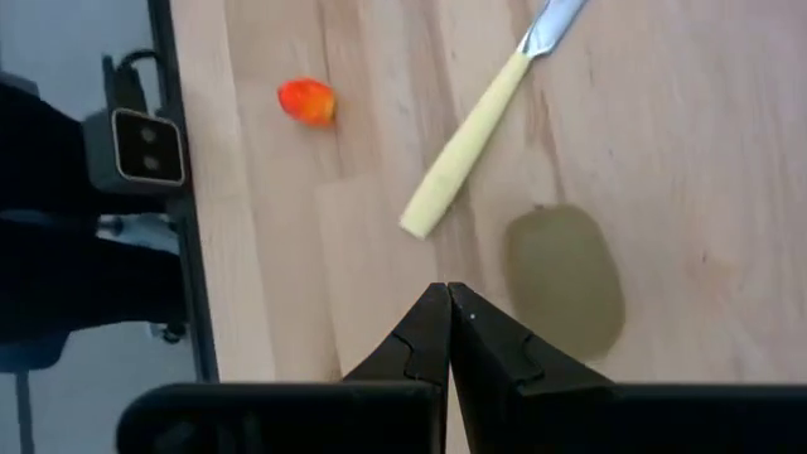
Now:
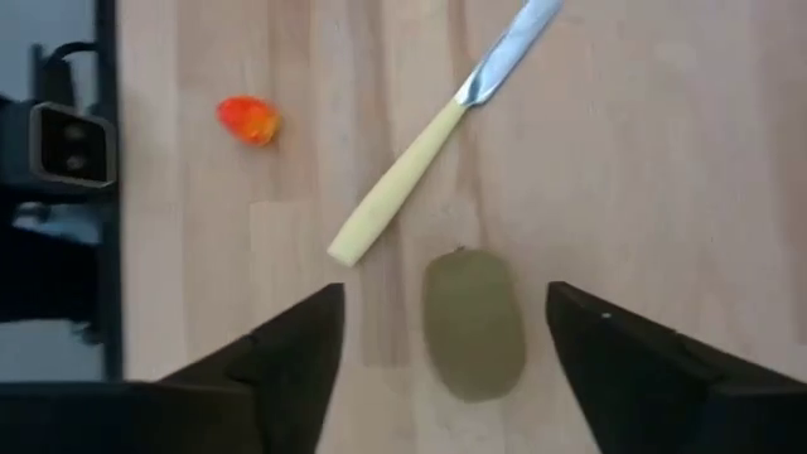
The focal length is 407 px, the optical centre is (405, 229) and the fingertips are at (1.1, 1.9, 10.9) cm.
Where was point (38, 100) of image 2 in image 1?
[113, 107]
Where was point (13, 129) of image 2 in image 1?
[95, 137]
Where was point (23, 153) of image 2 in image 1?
[107, 157]
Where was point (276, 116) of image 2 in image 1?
[333, 95]
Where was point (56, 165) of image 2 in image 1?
[134, 168]
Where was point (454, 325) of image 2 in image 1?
[545, 285]
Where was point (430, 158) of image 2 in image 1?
[497, 117]
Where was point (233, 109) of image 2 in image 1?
[292, 92]
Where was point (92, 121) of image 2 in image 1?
[163, 122]
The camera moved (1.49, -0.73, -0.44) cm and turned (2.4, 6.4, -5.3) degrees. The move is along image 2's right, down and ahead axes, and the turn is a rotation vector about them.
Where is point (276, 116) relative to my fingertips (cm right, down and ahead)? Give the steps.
Same point in image 1: (333, 95)
Lens distortion: small
Corrected for the turn = (333, 95) rotated by (-2.4, -6.4, 5.3) degrees = (299, 102)
Shift in x = 299 − 276 = 23 px
Pixels from centre = 299 − 405 = -106 px
Depth = (focal length × move right − pixels from centre × move ahead) ÷ shift = (407 × 1.49 − (-106) × (-0.44)) ÷ 23 = (606.43 − 46.64) ÷ 23 = 559.79 ÷ 23 = 24.3 cm
Right of the camera = (x − centre x) × depth ÷ focal length = (276 − 405) × 24.3 ÷ 407 = -7.7 cm
Down from the camera = (y − centre y) × depth ÷ focal length = (116 − 229) × 24.3 ÷ 407 = -6.7 cm
From the fingertips = (right, down, depth) − fingertips = (-7.7, -6.7, 24.3) − (1.1, 1.9, 10.9) = (-8.8, -8.6, 13.4) cm
Between the fingers? no
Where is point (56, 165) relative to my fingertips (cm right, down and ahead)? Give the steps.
Same point in image 1: (134, 168)
Lens distortion: small, but the parallax is too slight for a reliable depth
Depth ≈ 22.7 cm
Right of the camera ≈ -19.7 cm
Down from the camera ≈ -3.6 cm
From the fingertips = (right, down, depth) − fingertips = (-19.7, -3.6, 22.7) − (1.1, 1.9, 10.9) = (-20.8, -5.5, 11.8) cm
Between the fingers? no
